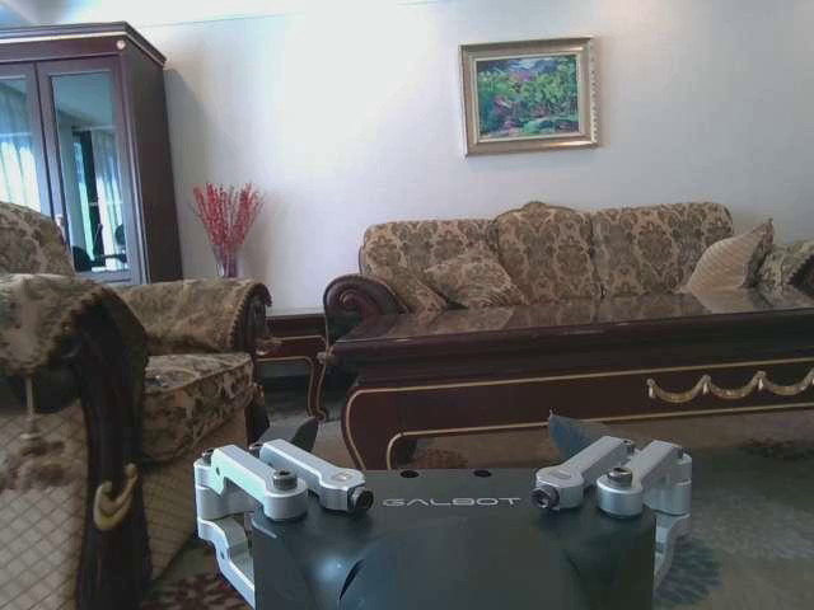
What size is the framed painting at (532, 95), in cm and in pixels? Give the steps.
Actual size ≈ 80.6 cm
Edge pixels: (461, 100), (597, 91)
Size in pixels = √((597 − 461)² + (100 − 91)²) = 136 px
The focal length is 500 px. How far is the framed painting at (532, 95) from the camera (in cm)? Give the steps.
Distance = focal length × actual size ÷ size in pixels = 500 × 80.6 ÷ 136 = 296.3 cm
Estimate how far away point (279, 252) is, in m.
3.037
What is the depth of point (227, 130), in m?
3.008
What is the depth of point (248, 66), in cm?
298.8
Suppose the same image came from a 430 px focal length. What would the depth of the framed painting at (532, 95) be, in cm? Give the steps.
Distance = focal length × actual size ÷ size in pixels = 430 × 80.6 ÷ 136 = 254.8 cm
